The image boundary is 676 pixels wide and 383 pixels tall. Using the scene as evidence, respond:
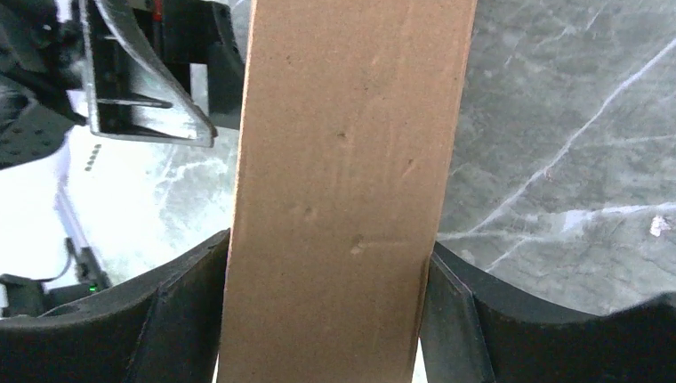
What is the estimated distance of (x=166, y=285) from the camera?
89 millimetres

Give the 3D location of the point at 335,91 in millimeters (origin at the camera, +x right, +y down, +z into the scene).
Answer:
(-1, -26, 100)

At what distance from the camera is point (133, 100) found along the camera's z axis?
245mm

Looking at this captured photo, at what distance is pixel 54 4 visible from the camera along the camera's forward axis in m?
0.29

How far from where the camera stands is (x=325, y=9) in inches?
3.81

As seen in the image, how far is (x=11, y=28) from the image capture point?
265 millimetres

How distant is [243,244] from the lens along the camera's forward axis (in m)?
0.10

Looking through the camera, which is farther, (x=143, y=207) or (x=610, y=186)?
(x=143, y=207)

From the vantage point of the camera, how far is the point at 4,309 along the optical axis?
48.5cm

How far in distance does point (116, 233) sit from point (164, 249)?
15.5 cm

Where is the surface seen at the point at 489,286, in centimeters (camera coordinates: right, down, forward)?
(3.5, 2.2, 8.8)

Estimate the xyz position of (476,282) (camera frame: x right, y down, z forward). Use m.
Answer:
(0.032, 0.021, 0.089)

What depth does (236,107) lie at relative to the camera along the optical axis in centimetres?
31.5

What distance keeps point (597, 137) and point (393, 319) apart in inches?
5.31

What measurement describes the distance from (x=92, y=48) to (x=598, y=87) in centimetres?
27.8

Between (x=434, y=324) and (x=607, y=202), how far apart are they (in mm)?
120

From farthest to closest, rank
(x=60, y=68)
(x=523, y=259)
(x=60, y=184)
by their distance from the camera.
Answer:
(x=60, y=184)
(x=60, y=68)
(x=523, y=259)

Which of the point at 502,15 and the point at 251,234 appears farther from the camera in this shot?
the point at 502,15

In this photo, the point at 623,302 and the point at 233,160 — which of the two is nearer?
the point at 623,302

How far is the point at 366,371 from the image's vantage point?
111mm

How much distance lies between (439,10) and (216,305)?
0.10 meters

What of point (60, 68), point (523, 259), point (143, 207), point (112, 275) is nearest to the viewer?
point (523, 259)

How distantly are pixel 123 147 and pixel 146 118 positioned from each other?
1.133 ft
